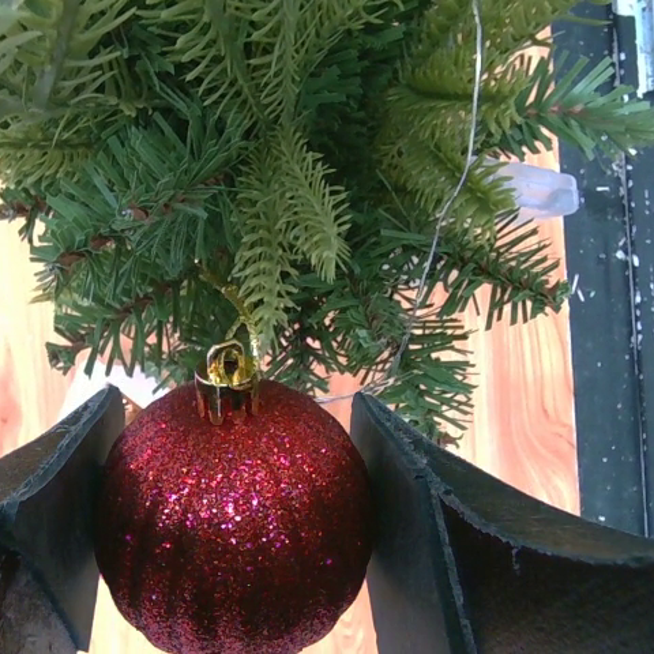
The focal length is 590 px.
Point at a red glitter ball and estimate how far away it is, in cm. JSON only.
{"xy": [233, 514], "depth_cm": 9.8}
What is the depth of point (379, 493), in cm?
11.2
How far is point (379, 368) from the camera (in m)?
0.163
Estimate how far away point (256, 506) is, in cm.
9.9
